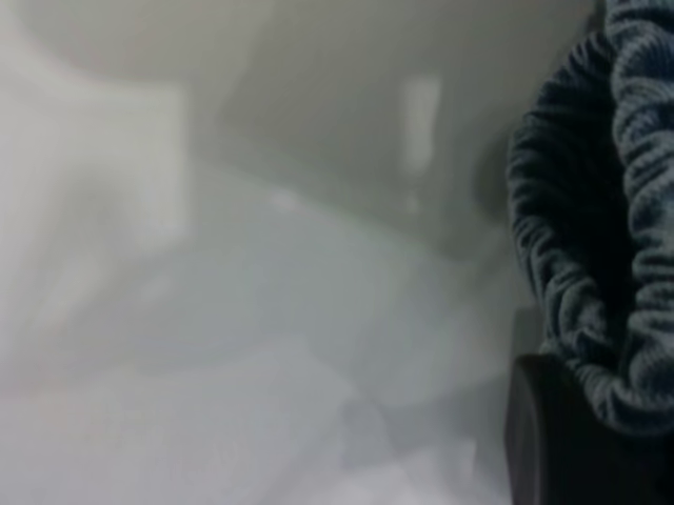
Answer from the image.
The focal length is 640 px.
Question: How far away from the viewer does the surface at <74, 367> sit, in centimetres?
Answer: ~14.8 cm.

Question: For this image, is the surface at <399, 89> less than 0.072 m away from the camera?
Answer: Nope.

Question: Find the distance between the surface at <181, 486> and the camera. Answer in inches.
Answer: ~6.3 in.

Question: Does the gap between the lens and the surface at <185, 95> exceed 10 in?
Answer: Nope.

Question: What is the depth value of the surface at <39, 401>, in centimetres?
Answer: ~14.8 cm.

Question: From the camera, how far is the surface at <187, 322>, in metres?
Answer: ~0.150 m.

